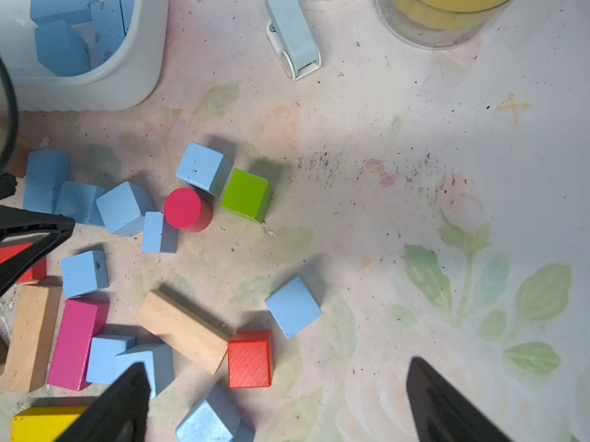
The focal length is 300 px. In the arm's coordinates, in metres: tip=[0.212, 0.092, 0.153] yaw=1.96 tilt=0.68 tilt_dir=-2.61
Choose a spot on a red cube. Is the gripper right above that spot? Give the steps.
Red cube: at (250, 358)
Where the gripper would land: (290, 317)
Error right in the picture ≈ -0.028 m
Error up in the picture ≈ -0.026 m
Picture right, in the arm's axes = (cos(yaw), sin(yaw)) = (cos(1.96), sin(1.96)) = (-0.379, 0.925)
Picture up, in the arm's axes = (-sin(yaw), cos(yaw)) = (-0.925, -0.379)
Move = error right × picture right + error up × picture up = -0.028 × (-0.379, 0.925) + (-0.026) × (-0.925, -0.379) = (0.035, -0.016) m
Goal = tip + move = (0.212, 0.092) + (0.035, -0.016) = (0.247, 0.076) m
Distance to move = √(0.035² + (-0.016)²) = 0.038 m
Lined up (within 0.02 m)? 0.038 ≥ 0.02, so no
